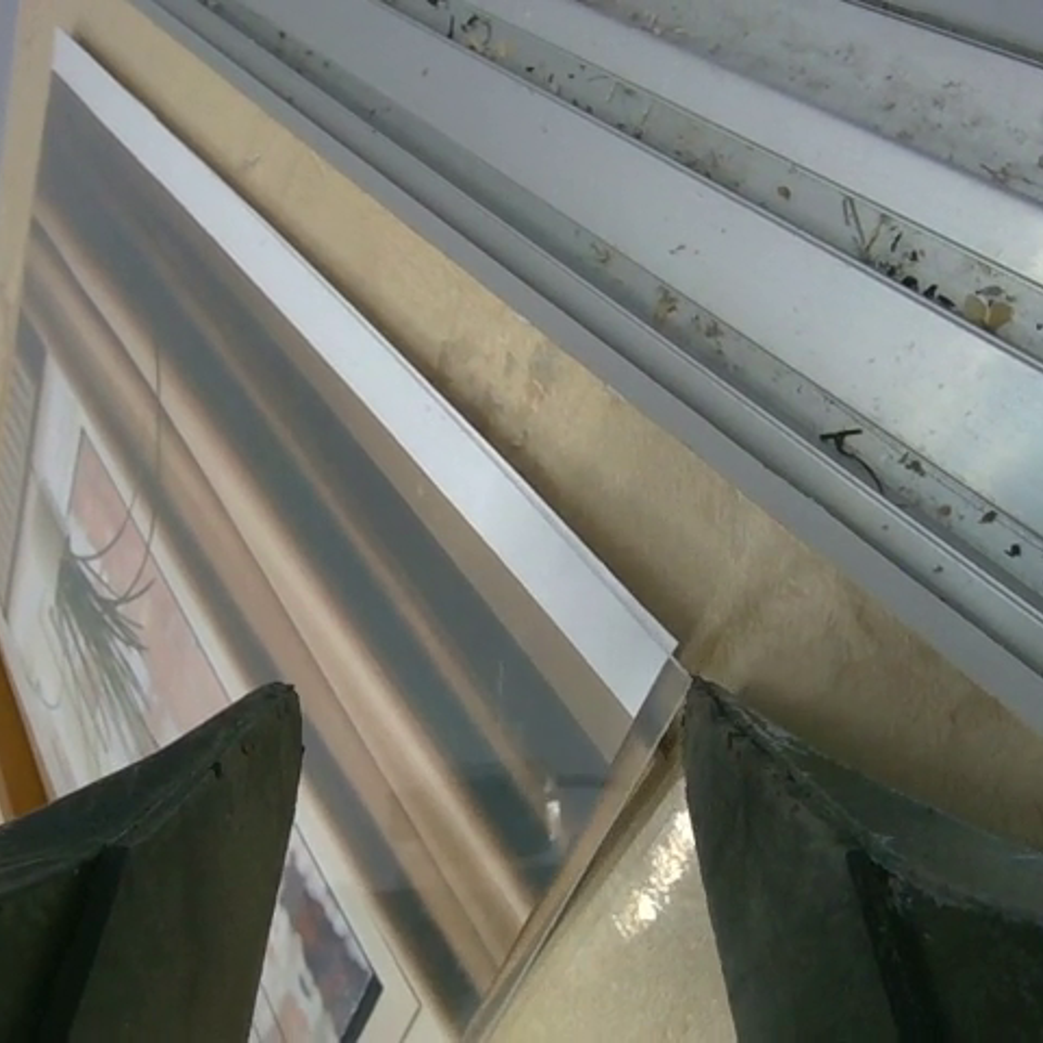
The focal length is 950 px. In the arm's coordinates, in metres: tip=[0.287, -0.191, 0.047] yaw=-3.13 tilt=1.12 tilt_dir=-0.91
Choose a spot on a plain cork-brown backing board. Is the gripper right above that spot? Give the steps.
Plain cork-brown backing board: pixel (778, 629)
Where the gripper would land: (611, 682)
Error right in the picture ≈ 0.030 m
Error up in the picture ≈ 0.012 m
Picture right, in the arm's axes = (cos(yaw), sin(yaw)) = (cos(-3.13), sin(-3.13)) = (-1.000, -0.012)
Picture up, in the arm's axes = (-sin(yaw), cos(yaw)) = (0.012, -1.000)
Move = error right * picture right + error up * picture up = 0.030 * (-1.000, -0.012) + 0.012 * (0.012, -1.000) = (-0.030, -0.012) m
New position = tip + move = (0.287, -0.191) + (-0.030, -0.012) = (0.257, -0.203) m
Distance to move = sqrt((-0.030)^2 + (-0.012)^2) = 0.032 m
Lined up (within 0.02 m)? 0.032 >= 0.02, so no
